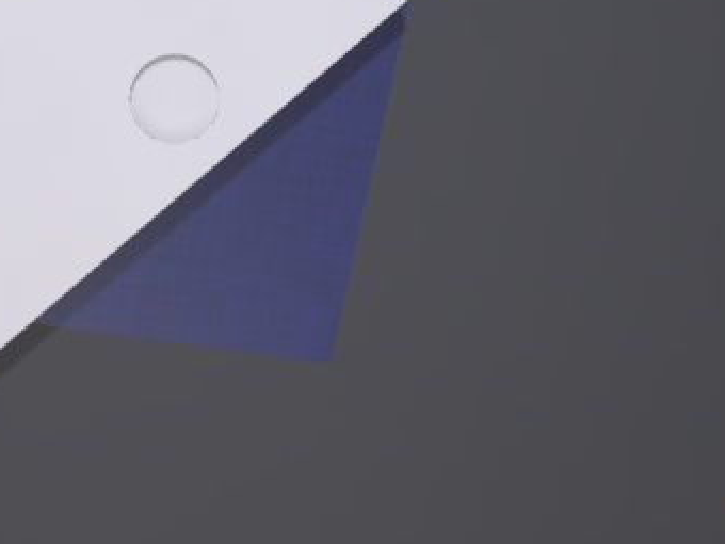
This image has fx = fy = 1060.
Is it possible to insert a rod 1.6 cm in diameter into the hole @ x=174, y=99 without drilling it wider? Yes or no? yes
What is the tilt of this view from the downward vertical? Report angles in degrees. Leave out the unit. 22
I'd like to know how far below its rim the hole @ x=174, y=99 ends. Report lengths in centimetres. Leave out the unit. 0.3
